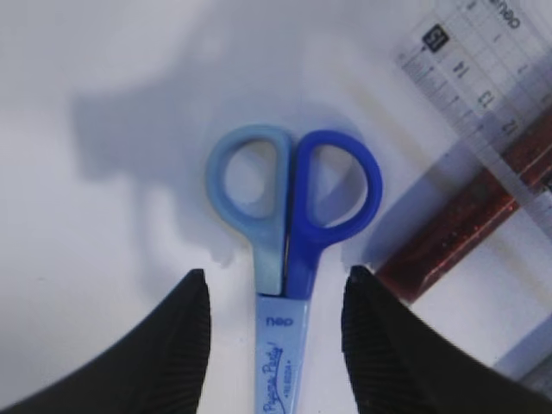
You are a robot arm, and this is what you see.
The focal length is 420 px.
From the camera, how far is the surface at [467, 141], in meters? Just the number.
0.115
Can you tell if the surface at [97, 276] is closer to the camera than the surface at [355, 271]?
No
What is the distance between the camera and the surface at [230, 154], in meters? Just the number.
0.132
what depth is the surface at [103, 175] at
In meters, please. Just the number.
0.139
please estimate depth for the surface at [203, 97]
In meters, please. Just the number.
0.128
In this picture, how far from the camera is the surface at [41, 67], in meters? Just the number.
0.130
